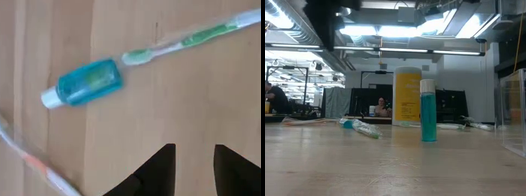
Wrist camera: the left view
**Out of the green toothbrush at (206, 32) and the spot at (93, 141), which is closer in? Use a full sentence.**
Comparing the green toothbrush at (206, 32) with the spot at (93, 141), the nearer to the camera is the green toothbrush at (206, 32).

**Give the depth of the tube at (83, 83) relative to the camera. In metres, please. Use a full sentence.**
Relative to the camera, the tube at (83, 83) sits at a depth of 0.277 m.

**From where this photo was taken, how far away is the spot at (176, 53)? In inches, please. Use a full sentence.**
The spot at (176, 53) lies at roughly 10.5 in from the camera.

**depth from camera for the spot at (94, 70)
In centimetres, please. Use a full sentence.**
The estimated depth of the spot at (94, 70) from the camera is 27.3 cm.

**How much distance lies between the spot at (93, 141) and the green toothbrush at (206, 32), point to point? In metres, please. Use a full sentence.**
As the crow flies, the spot at (93, 141) to the green toothbrush at (206, 32) is 0.181 m.

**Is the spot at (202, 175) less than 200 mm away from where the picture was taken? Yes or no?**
No

